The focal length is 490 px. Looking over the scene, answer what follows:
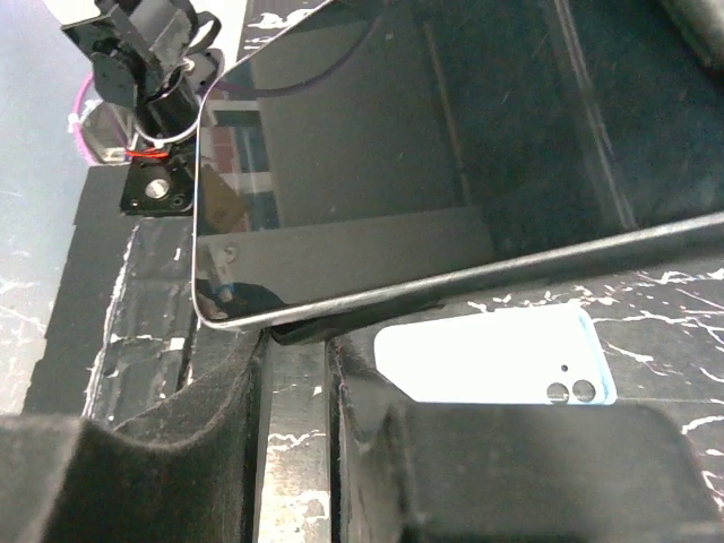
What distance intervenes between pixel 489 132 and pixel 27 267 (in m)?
0.449

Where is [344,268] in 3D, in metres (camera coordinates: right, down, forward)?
(-0.004, -0.001, 0.092)

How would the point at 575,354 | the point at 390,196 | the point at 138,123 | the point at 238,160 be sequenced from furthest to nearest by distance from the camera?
the point at 138,123
the point at 575,354
the point at 238,160
the point at 390,196

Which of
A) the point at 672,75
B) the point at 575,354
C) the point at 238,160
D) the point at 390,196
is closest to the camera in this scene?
the point at 672,75

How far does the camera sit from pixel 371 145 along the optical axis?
0.304 feet

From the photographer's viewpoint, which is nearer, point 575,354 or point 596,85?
point 596,85

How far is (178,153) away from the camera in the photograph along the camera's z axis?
1.444ft

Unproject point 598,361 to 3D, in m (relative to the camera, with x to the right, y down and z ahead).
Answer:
(0.161, 0.061, 0.346)

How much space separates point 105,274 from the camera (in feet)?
1.296

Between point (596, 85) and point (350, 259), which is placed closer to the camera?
point (596, 85)

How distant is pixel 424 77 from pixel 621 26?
0.031 metres

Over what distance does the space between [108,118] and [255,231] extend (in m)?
0.452

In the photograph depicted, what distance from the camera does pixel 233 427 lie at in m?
0.072

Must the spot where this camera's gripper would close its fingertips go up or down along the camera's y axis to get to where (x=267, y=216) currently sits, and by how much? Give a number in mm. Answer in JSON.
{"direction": "up", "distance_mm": 31}

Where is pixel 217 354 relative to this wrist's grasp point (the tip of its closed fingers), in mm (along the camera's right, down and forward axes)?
(-89, 43, 212)

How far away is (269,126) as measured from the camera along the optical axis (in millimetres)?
108

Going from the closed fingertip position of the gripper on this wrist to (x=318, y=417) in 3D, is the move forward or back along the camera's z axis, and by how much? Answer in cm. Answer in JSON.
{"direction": "forward", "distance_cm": 19.2}

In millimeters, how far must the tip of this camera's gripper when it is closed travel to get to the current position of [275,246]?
50

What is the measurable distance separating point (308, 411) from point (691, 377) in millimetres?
260

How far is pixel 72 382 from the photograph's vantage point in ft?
1.167

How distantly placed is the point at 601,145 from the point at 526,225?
0.014 meters

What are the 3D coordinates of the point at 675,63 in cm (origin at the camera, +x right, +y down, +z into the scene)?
(3.9, -2.6, 6.5)

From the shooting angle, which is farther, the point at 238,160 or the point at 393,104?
the point at 238,160

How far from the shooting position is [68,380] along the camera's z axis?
0.356m

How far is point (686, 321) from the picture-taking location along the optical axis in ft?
1.177

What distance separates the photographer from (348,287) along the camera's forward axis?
0.298ft
